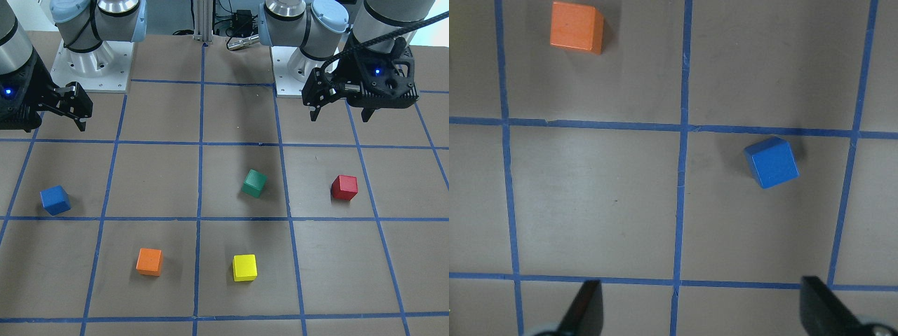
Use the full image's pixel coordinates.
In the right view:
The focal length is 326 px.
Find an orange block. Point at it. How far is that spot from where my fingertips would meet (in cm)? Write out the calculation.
Where the fingertips would meet: at (698, 285), depth ≈ 16.0 cm
Orange block: at (576, 26), depth ≈ 37.5 cm
Forward = object depth - fingertip depth = 37.5 - 16.0 = 21.5 cm
Right of the fingertips ≈ -12.5 cm
Down from the fingertips ≈ -22.0 cm
Distance = sqrt(forward^2 + right^2 + down^2) = sqrt(21.5^2 + (-12.5)^2 + (-22.0)^2) = 33.2 cm
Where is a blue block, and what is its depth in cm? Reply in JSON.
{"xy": [770, 162], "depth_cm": 40.9}
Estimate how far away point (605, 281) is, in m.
0.502
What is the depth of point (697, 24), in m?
0.419
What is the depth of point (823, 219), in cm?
47.9
